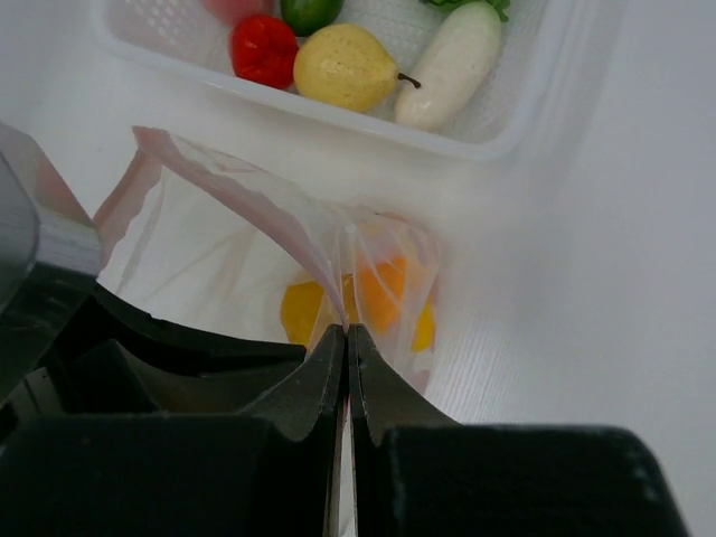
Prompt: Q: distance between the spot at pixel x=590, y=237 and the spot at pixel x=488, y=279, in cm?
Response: 10.1

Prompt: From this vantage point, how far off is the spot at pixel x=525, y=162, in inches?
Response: 16.1

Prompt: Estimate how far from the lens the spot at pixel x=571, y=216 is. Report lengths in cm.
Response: 40.1

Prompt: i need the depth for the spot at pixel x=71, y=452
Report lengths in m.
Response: 0.032

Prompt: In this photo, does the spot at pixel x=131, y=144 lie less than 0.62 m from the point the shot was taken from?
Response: yep

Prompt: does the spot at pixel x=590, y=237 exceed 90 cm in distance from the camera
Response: nope

